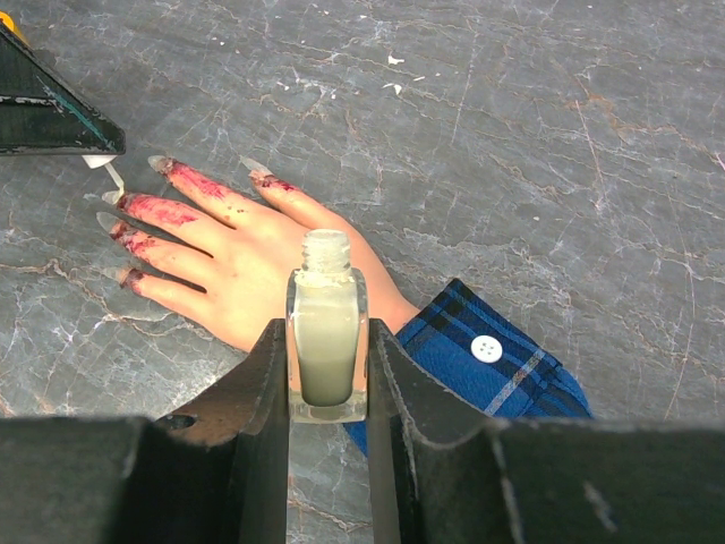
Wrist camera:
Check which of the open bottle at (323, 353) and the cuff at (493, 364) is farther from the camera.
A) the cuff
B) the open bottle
A)

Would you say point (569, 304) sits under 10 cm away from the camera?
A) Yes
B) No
B)

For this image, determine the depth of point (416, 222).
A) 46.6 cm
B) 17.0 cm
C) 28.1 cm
C)

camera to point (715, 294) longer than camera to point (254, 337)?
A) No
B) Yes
B)

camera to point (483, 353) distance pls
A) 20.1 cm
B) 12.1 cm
A)

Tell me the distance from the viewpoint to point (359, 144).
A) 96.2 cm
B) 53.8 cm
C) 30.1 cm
C)

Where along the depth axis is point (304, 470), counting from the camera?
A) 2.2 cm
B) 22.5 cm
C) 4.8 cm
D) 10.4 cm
B)

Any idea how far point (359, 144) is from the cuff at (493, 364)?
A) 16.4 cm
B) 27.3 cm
A)

